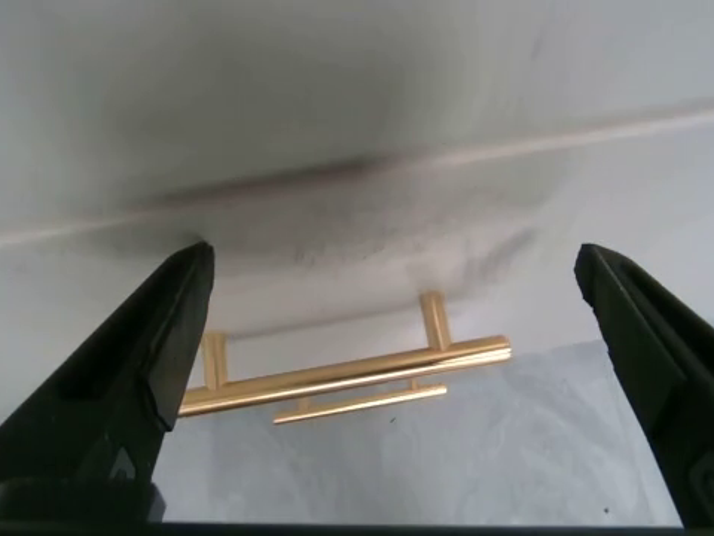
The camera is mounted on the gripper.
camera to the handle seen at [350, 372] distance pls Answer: Approx. 22.6cm.
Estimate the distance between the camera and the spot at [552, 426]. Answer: Approx. 62.5cm.
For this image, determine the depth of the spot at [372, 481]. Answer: Approx. 62.8cm.
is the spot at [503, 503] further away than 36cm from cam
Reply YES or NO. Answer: YES.
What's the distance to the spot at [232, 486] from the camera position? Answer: Approx. 64.3cm.
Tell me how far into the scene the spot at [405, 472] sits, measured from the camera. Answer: Approx. 62.7cm.
